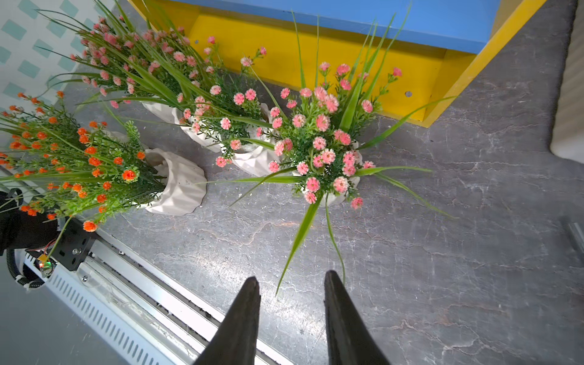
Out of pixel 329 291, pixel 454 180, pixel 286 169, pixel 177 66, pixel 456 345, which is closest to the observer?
pixel 329 291

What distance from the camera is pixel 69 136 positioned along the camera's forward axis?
0.277 m

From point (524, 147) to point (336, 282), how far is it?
362 mm

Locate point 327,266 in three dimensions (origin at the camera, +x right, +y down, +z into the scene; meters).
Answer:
(0.058, 0.119, 0.292)

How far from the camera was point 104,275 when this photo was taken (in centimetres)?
36.7

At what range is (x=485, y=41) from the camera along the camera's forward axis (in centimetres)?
17.5

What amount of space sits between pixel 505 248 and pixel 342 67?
293mm

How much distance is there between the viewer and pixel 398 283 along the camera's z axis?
269 millimetres

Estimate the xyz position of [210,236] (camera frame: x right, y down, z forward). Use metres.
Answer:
(-0.127, 0.093, 0.340)

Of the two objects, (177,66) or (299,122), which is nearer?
(299,122)

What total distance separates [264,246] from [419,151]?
269mm

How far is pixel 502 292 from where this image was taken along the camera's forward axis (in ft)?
0.801

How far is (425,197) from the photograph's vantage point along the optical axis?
0.938ft

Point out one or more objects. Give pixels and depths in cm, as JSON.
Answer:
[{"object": "pink-flowered plant", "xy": [322, 141], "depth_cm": 16.5}, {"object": "bench", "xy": [443, 253], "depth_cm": 26.6}]

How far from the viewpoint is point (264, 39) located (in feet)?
1.302

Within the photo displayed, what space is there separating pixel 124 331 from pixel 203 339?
0.464 ft

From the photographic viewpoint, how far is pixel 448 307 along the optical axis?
252 millimetres

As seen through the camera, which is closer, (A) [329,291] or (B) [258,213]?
(A) [329,291]
